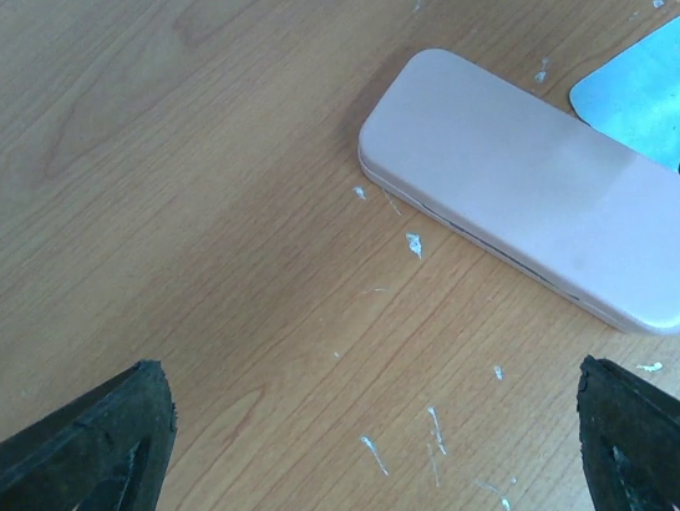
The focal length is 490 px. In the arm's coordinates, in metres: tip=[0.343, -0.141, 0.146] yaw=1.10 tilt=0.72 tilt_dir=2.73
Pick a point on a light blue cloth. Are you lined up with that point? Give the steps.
Light blue cloth: at (639, 99)
Where the gripper would land, going straight down: (389, 373)
Error right in the picture ≈ 0.132 m
Error up in the picture ≈ 0.136 m
Picture right, in the arm's axes = (cos(yaw), sin(yaw)) = (cos(1.10), sin(1.10)) = (0.454, 0.891)
Picture up, in the arm's axes = (-sin(yaw), cos(yaw)) = (-0.891, 0.454)
Move = error right × picture right + error up × picture up = 0.132 × (0.454, 0.891) + 0.136 × (-0.891, 0.454) = (-0.061, 0.179) m
Target = tip + move = (0.343, -0.141) + (-0.061, 0.179) = (0.282, 0.038) m
Distance to move = √((-0.061)² + 0.179²) = 0.189 m
Lined up (within 0.02 m)? 0.189 ≥ 0.02, so no
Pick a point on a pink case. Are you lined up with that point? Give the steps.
Pink case: at (600, 223)
Where the gripper would land, going straight down: (389, 373)
Error right in the picture ≈ 0.091 m
Error up in the picture ≈ 0.061 m
Picture right, in the arm's axes = (cos(yaw), sin(yaw)) = (cos(1.10), sin(1.10)) = (0.454, 0.891)
Picture up, in the arm's axes = (-sin(yaw), cos(yaw)) = (-0.891, 0.454)
Move = error right × picture right + error up × picture up = 0.091 × (0.454, 0.891) + 0.061 × (-0.891, 0.454) = (-0.013, 0.109) m
Target = tip + move = (0.343, -0.141) + (-0.013, 0.109) = (0.330, -0.032) m
Distance to move = √((-0.013)² + 0.109²) = 0.110 m
Lined up (within 0.02 m)? 0.110 ≥ 0.02, so no
